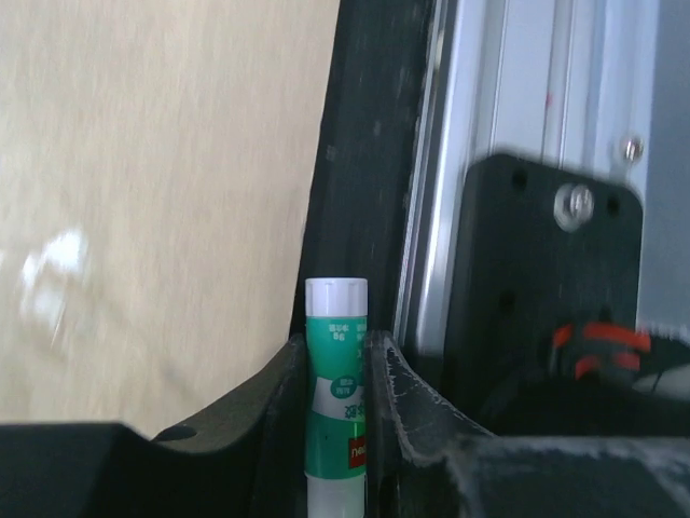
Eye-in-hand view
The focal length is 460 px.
> Tell me the distance from the camera to the surface at (126, 40). (Unit: cm) Format: JSON
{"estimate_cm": 12.9}
> Can you tell how far the surface at (593, 426) is from the camera in cm? Format: JSON
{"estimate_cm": 9.8}
> In three-dimensional space, how far apart are the surface at (604, 43) and the surface at (278, 360) in cm? Format: JSON
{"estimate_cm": 16.4}
> Relative to the camera, is the surface at (495, 340) farther off than the surface at (604, 43)? Format: JSON
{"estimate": false}
> Give the 3D distance separating the surface at (126, 40) and the surface at (498, 155). (Unit: cm) Format: JSON
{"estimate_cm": 11.2}
> If I drew a straight line from the surface at (593, 426) to the surface at (128, 321), how long would it be in cm? Format: JSON
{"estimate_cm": 11.6}
> what is distance of the surface at (498, 155) to the camera
(Unit: cm) Format: JSON
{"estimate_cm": 14.4}
> In this photo, does the surface at (128, 321) lie less than 7.5 cm from the point the shot was taken from? Format: JSON
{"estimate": false}
